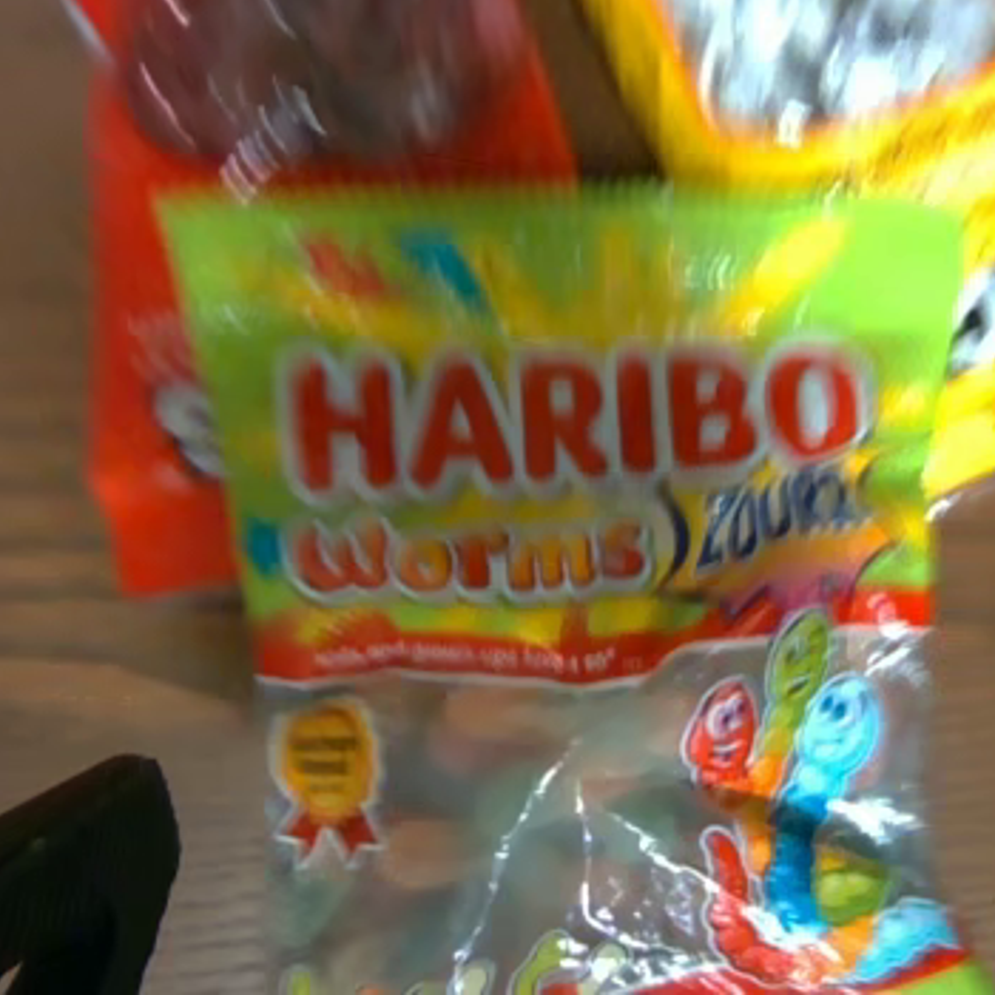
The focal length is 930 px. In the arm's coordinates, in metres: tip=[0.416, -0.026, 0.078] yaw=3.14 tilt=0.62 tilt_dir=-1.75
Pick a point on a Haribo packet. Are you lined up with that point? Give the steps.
Haribo packet: at (578, 399)
Spot straight below the gripper: (535, 735)
Offset right in the picture ~ 0.006 m
Offset up in the picture ~ 0.059 m
Picture right, in the arm's axes = (cos(yaw), sin(yaw)) = (cos(3.14), sin(3.14)) = (-1.000, 0.002)
Picture up, in the arm's axes = (-sin(yaw), cos(yaw)) = (-0.002, -1.000)
Move = offset right * picture right + offset up * picture up = 0.006 * (-1.000, 0.002) + 0.059 * (-0.002, -1.000) = (-0.006, -0.059) m
New position = tip + move = (0.416, -0.026) + (-0.006, -0.059) = (0.410, -0.085) m
Length of the move = sqrt((-0.006)**2 + (-0.059)**2) = 0.059 m
Lined up (within 0.02 m)? 0.059 >= 0.02, so no
